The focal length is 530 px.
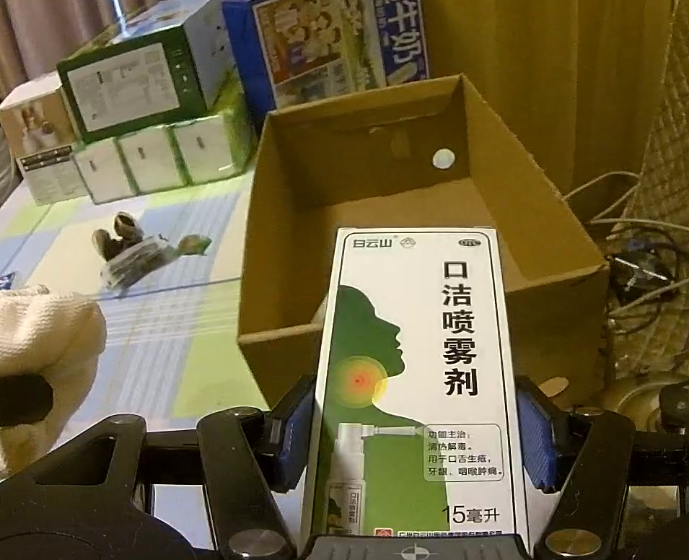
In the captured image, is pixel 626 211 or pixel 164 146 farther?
pixel 626 211

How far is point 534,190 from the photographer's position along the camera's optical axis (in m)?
0.382

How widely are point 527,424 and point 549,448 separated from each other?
0.058 ft

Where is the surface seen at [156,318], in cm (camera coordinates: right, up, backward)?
(-19.5, -4.0, -53.6)

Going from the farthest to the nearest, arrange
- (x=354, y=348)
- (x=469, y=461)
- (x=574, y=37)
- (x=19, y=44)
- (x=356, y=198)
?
(x=19, y=44), (x=574, y=37), (x=356, y=198), (x=354, y=348), (x=469, y=461)

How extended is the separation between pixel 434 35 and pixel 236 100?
34.8 centimetres

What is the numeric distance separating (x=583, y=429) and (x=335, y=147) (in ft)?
1.679

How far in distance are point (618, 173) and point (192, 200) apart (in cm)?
81.5

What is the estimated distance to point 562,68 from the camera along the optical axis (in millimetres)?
854

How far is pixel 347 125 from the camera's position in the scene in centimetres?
55.6

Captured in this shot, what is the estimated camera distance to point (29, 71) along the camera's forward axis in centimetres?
155.9

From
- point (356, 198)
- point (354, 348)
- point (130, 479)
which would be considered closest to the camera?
point (130, 479)

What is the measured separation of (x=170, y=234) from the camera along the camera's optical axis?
0.653 metres

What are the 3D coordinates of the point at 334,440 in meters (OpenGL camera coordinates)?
(-0.003, -0.038, -0.125)

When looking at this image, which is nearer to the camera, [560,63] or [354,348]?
[354,348]

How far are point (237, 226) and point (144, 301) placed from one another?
145 mm

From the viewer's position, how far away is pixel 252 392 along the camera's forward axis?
439 mm

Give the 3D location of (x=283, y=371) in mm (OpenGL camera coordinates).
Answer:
(-35, -52, -306)

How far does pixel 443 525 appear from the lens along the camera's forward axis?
108 millimetres

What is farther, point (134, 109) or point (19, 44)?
point (19, 44)

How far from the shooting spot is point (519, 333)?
302 mm

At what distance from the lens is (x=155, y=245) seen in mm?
599

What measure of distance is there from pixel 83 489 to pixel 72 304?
0.147 meters
